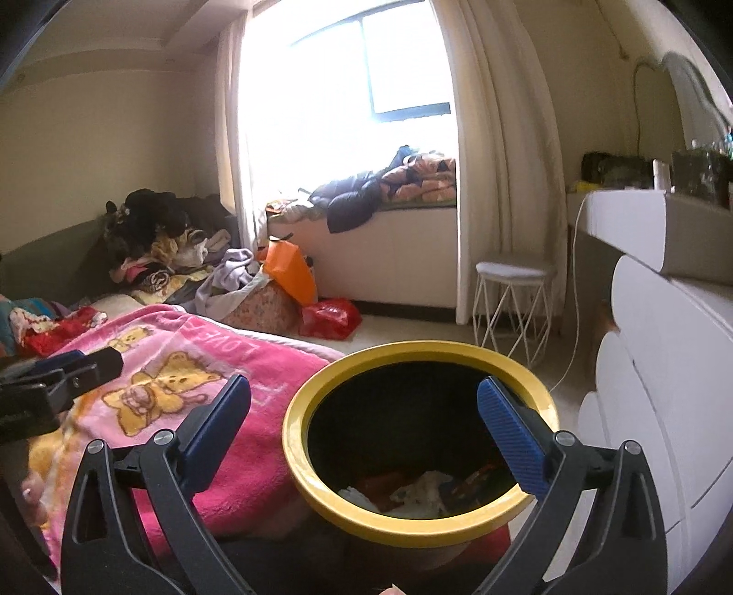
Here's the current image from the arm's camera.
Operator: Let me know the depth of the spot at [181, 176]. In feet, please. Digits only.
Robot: 7.0
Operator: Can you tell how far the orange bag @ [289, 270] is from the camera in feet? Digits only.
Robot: 5.2
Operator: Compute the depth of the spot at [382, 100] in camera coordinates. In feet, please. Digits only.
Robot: 6.2
